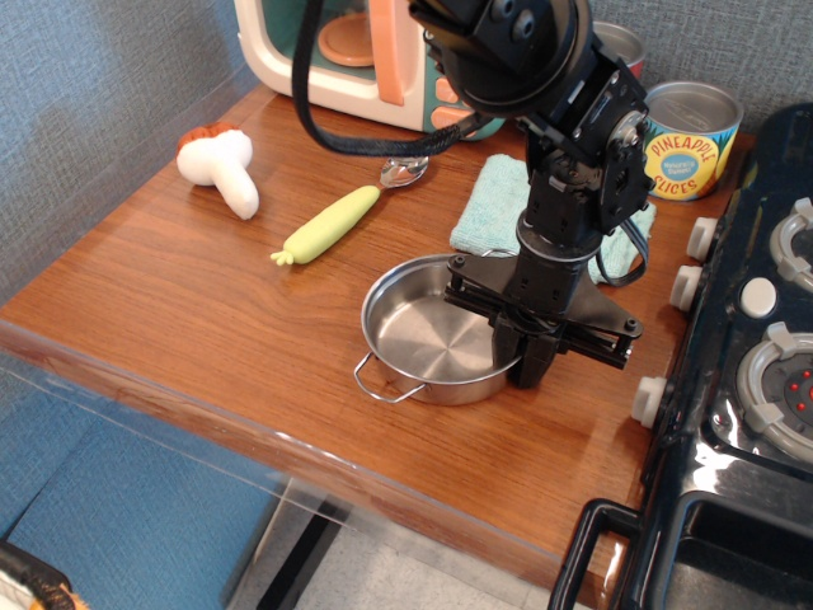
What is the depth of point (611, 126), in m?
0.290
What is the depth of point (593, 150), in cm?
29.2
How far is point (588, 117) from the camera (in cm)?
27.7
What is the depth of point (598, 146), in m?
0.293
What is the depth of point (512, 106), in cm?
24.4
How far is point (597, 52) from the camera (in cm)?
26.8
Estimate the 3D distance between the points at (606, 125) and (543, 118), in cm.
3.2
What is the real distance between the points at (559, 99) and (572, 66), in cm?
3.2
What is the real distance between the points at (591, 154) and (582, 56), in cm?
6.2
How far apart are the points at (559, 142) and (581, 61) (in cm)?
4.3
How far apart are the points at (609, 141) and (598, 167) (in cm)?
1.3
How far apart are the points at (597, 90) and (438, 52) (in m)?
0.058
